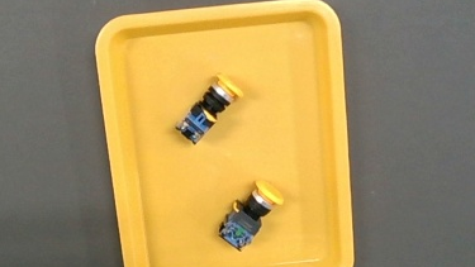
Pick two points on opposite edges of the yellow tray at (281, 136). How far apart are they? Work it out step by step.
Actual span ≈ 26.4 cm
Opposite edges: (110, 163), (346, 141)
Span in the image = √((346 - 110)² + (163 - 141)²) = 237 px
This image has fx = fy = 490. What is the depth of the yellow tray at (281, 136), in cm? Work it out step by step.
Distance from the camera = focal length × actual span / span in the image = 490 × 26.4 / 237 = 54.6 cm
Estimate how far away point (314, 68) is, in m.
0.558
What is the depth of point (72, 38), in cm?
55.9
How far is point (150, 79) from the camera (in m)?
0.561
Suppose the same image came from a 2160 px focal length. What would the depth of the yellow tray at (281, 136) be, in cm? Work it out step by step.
Distance from the camera = focal length × actual span / span in the image = 2160 × 26.4 / 237 = 240.6 cm
